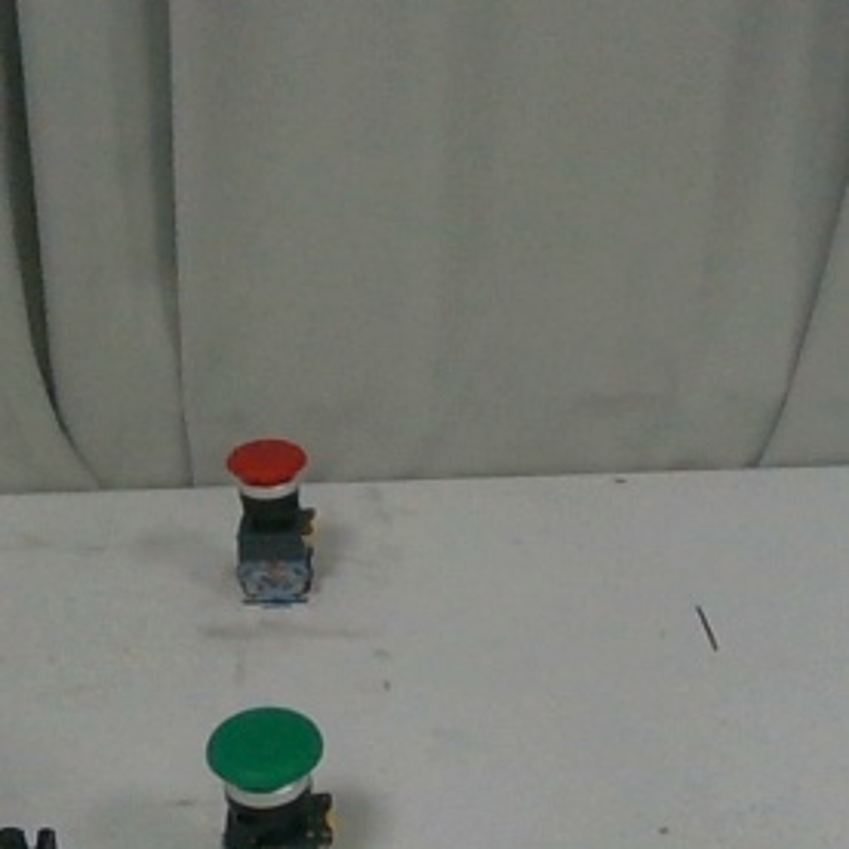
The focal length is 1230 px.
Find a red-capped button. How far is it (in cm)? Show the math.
Pixel: (259, 466)
Edges: (229, 462), (306, 462)
Size in the image = 306 - 229 = 77 px
Actual size ≈ 3.7 cm
Distance = focal length · actual size / size in the image = 1230 · 3.7 / 77 = 59.1 cm
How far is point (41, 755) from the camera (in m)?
0.515
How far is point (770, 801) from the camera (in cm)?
48.4
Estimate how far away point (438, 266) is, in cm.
63.4
